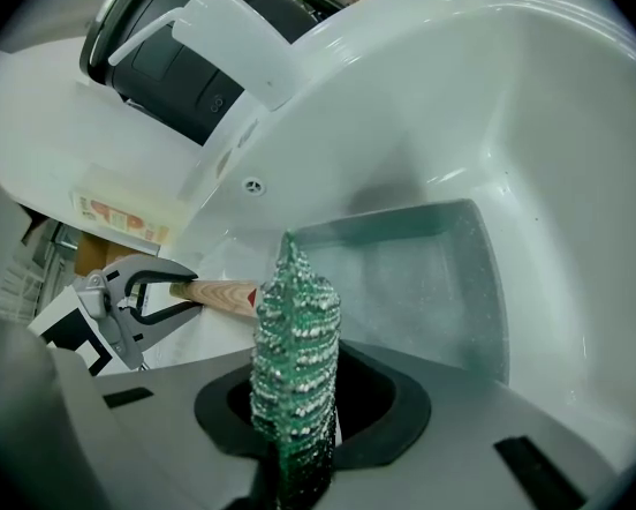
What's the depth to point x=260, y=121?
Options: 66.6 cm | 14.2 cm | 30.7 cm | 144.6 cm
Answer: 14.2 cm
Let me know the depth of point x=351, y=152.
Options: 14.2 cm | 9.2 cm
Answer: 14.2 cm
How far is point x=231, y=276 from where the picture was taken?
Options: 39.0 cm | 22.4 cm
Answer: 22.4 cm
